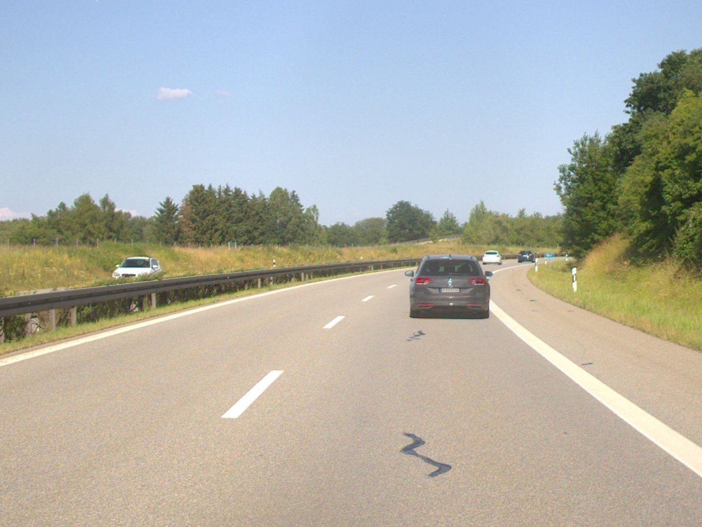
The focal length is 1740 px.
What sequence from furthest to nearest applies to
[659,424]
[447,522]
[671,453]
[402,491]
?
[659,424] > [671,453] > [402,491] > [447,522]

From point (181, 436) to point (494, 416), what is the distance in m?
3.39

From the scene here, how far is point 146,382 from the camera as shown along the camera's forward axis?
780 inches

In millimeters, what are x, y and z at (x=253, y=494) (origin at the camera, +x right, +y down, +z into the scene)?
(-611, 1426, 10877)

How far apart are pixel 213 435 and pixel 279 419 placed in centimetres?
135

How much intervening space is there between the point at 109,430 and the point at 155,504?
166 inches

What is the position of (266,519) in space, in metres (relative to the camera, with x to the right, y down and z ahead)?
(-0.48, 1.44, 9.94)

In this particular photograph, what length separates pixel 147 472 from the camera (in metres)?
11.9

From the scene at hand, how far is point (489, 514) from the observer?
10144 millimetres

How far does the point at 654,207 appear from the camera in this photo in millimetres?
70613

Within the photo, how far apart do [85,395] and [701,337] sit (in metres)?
13.7

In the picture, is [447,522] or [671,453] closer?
[447,522]

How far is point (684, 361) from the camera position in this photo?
78.6 ft

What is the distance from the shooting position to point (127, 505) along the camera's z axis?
408 inches

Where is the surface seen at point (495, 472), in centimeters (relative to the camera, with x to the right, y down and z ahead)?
(99, 143, 1200)

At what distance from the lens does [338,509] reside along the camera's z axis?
34.1 feet

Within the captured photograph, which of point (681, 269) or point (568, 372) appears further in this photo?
point (681, 269)

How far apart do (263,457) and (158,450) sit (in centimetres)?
87

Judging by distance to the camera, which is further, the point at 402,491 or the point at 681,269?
the point at 681,269

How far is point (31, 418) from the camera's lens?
15.6 m

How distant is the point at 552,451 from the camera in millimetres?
13405

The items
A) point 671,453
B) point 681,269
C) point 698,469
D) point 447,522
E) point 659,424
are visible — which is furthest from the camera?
point 681,269

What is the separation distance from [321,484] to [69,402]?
6340 millimetres
